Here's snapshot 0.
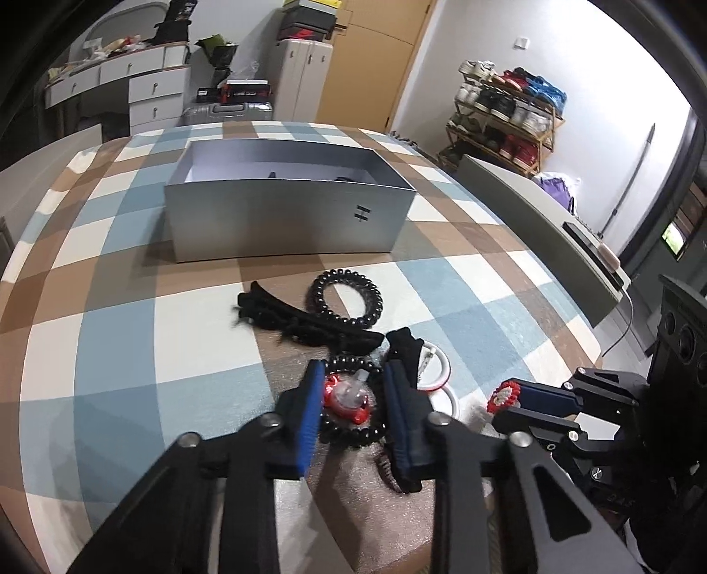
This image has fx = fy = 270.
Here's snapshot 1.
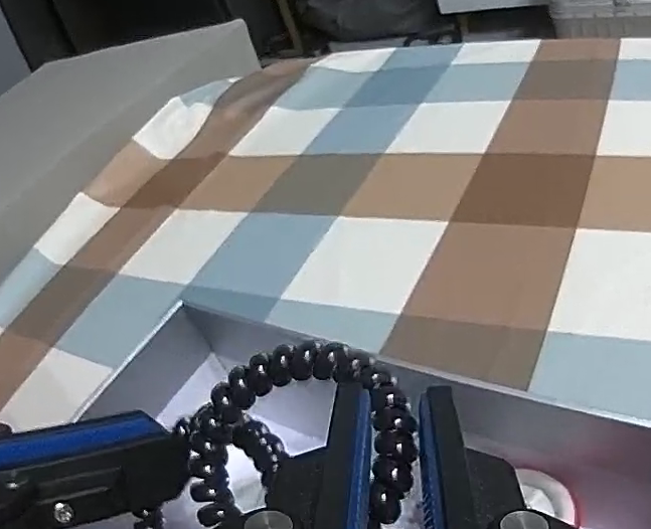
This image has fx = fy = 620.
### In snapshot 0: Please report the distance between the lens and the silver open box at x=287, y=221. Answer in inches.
7.1

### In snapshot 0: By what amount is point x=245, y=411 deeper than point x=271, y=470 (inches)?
2.3

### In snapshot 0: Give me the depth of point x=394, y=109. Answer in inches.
78.5

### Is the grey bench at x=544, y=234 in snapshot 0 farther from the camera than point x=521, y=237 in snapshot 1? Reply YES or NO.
YES

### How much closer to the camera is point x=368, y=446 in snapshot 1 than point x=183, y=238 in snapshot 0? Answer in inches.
2.1

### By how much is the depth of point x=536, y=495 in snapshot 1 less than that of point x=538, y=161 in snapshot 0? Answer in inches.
36.9

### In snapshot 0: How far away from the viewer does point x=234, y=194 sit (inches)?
5.9

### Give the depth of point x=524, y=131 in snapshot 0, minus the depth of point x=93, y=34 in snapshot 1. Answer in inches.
-48.6

